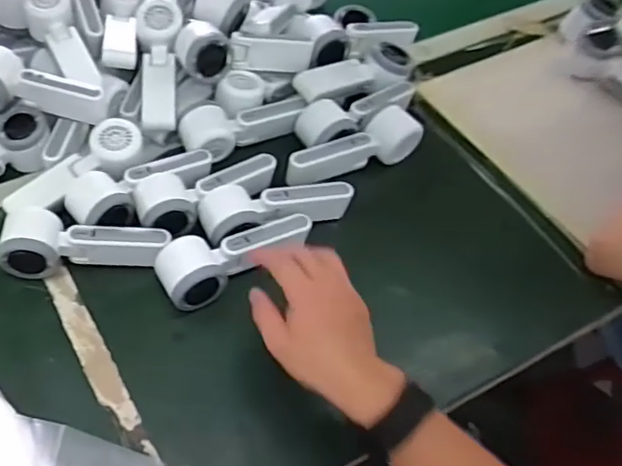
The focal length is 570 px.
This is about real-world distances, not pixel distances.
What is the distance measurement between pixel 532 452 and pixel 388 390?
1059 millimetres

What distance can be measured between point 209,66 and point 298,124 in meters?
0.126

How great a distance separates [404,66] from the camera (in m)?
0.771

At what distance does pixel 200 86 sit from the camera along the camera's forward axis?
698 mm

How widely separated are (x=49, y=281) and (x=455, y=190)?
1.516 feet

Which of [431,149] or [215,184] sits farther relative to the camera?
[431,149]

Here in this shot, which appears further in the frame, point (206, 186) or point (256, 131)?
point (256, 131)

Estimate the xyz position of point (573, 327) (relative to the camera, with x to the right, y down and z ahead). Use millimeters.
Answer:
(244, 95, 617)

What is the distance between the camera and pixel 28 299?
20.28 inches

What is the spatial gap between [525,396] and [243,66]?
3.369ft

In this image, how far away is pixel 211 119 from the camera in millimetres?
653

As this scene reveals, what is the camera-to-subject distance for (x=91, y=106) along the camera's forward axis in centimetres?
61.5

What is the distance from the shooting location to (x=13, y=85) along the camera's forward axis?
23.38 inches

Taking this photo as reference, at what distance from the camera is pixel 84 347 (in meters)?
0.500

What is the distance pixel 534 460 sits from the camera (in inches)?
52.20

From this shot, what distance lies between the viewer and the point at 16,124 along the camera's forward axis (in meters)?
0.586

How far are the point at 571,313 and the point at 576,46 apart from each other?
1.469 feet

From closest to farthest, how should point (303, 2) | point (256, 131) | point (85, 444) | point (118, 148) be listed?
1. point (85, 444)
2. point (118, 148)
3. point (256, 131)
4. point (303, 2)

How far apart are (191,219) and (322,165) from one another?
0.167 metres

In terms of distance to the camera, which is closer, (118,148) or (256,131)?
(118,148)

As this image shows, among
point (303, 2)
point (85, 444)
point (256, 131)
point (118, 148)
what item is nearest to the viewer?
point (85, 444)

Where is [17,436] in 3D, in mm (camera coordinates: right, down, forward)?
(-234, 164, 405)

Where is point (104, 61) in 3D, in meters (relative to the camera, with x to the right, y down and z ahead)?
(-0.252, -0.207, 0.659)
